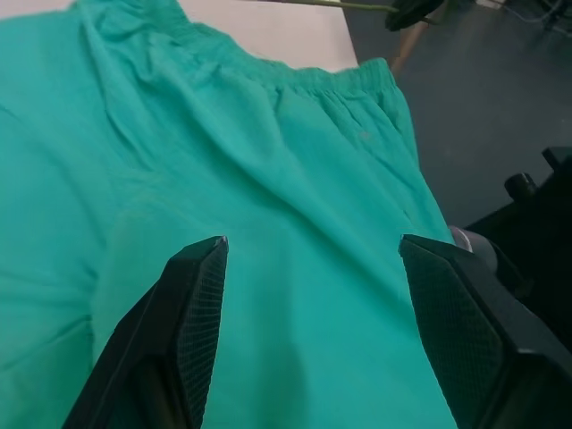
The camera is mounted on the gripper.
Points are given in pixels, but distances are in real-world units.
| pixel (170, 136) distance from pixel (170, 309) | 16.9 centimetres. |
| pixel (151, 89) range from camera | 23.0 centimetres. |
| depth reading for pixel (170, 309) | 6.7 centimetres. |
